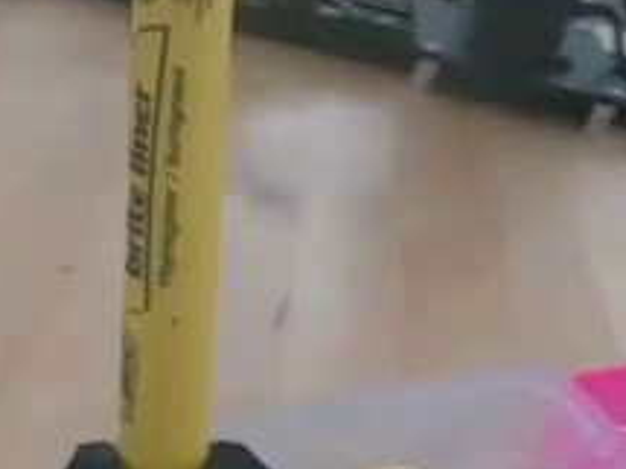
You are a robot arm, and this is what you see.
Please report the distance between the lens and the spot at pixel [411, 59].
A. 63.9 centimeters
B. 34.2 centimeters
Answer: A
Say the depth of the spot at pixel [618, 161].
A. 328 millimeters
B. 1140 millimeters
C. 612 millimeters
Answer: C
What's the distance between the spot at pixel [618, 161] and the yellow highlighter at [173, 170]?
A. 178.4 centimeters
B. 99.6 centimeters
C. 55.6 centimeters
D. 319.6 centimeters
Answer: C
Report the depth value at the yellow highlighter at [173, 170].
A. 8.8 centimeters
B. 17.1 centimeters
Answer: A
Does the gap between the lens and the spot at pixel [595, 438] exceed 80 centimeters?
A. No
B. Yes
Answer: A
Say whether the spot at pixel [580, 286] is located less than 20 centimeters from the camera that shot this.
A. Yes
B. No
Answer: B
